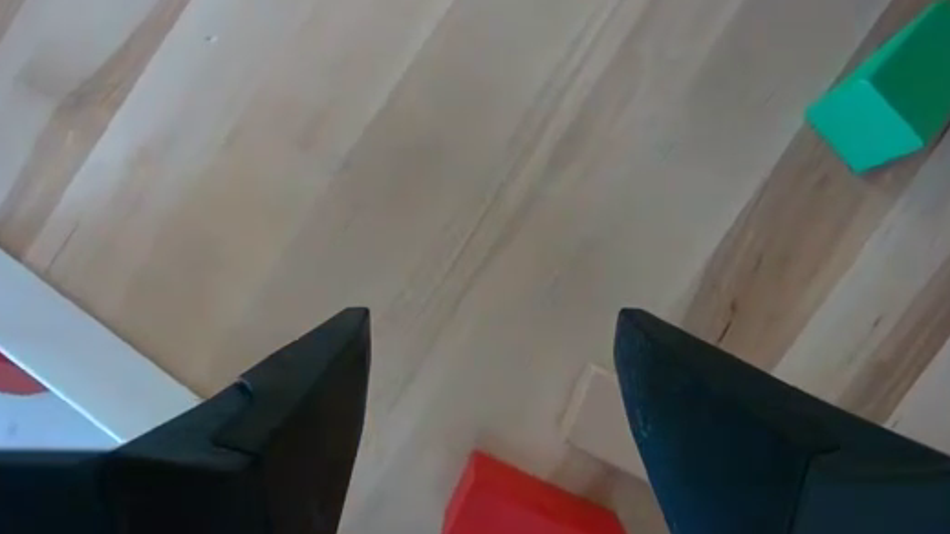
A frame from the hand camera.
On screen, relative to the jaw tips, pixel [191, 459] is lower.
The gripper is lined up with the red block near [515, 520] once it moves 1 centimetre right and 11 centimetres down.
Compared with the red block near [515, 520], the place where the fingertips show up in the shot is higher.
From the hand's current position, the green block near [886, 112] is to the right.
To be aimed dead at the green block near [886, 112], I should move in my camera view up.
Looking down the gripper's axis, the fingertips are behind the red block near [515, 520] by 6 centimetres.
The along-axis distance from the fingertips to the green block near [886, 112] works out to 10 centimetres.
